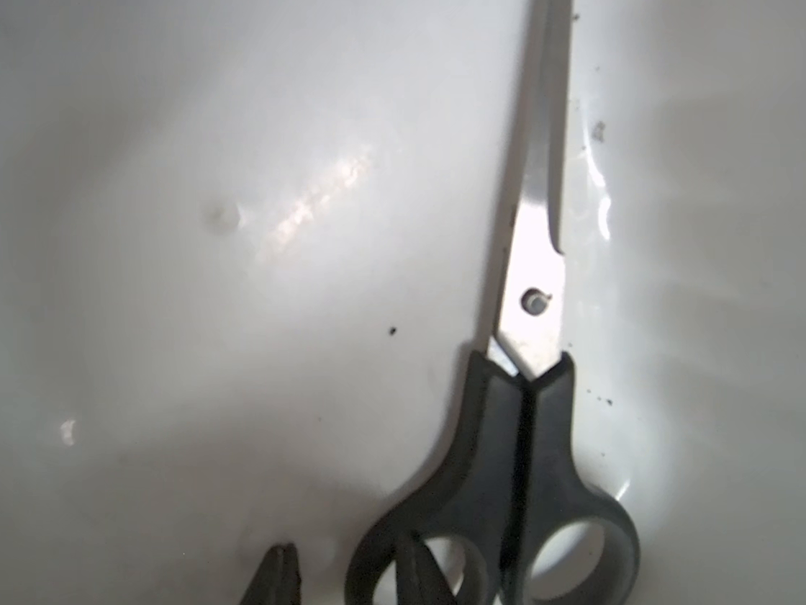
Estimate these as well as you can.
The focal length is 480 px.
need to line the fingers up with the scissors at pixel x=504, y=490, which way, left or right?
Should be right.
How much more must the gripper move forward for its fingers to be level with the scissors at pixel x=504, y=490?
About 1.0 cm along the axis.
